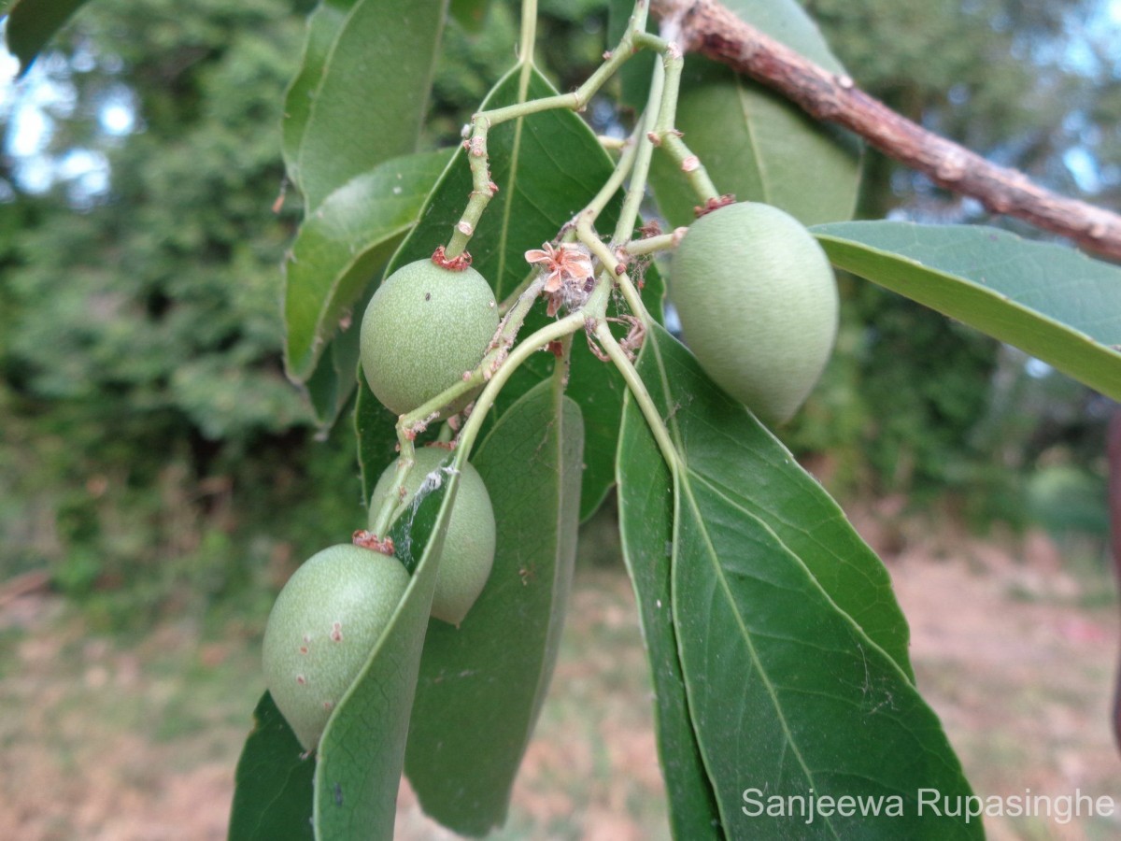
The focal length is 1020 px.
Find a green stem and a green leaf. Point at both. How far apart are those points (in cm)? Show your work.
Green stem: pixel (532, 107), depth ≈ 14.2 cm
Green leaf: pixel (525, 222), depth ≈ 16.5 cm
Gap in the image plane ≈ 1.2 cm
Depth gap = 16.5 - 14.2 = 2.3 cm
Straight-line distance = √(gap in the image plane² + depth gap²) = √(1.2² + 2.3²) = 2.6 cm
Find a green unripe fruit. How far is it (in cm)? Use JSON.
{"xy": [757, 305], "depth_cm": 12.4}
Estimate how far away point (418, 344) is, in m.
0.125
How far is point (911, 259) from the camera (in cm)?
13.0
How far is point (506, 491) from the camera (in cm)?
15.6
